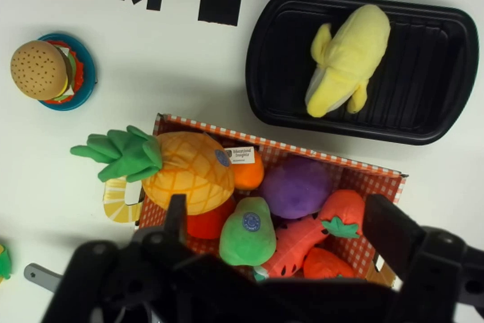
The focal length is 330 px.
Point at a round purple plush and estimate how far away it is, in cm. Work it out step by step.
Position in the image: (296, 186)
Opposite edges: (268, 206), (326, 166)
Apparent size = sqrt((326 - 268)**2 + (206 - 166)**2) = 70 px
True size ~ 8.4 cm
Distance from the camera = focal length * true size / apparent size = 330 * 8.4 / 70 = 39.6 cm
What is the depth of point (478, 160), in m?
0.42
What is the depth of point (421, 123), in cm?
40.7
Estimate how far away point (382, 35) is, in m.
0.35
